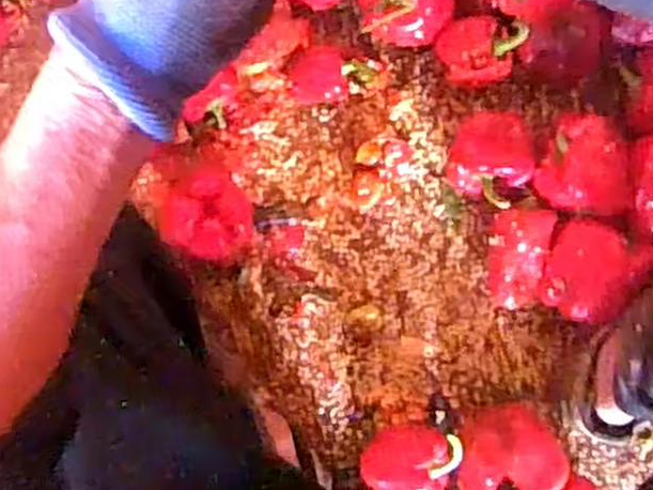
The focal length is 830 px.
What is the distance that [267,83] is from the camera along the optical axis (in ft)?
2.719

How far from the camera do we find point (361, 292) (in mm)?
830

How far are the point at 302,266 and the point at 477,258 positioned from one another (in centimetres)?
17.2

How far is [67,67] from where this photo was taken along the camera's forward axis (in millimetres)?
287

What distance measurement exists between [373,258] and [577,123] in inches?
9.05

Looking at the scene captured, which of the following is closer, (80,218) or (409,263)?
(80,218)

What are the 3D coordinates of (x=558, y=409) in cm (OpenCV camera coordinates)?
(22.3, 15.7, 82.8)

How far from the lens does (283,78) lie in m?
0.830

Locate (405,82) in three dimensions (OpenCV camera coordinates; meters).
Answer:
(0.079, -0.164, 0.835)

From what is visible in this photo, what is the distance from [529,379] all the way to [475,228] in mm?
155

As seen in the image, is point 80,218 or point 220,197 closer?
point 80,218

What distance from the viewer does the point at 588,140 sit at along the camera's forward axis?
744 millimetres

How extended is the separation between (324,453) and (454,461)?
132 mm

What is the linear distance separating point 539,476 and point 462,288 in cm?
18.6

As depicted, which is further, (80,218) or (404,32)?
(404,32)

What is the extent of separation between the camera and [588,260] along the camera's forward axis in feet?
2.507

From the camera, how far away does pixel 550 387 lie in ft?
2.712

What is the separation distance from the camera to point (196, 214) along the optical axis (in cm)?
75.9

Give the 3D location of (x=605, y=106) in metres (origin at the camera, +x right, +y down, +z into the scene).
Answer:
(0.267, -0.135, 0.810)

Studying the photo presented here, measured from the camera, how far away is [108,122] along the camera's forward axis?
30.0 centimetres

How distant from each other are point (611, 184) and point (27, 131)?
568 millimetres
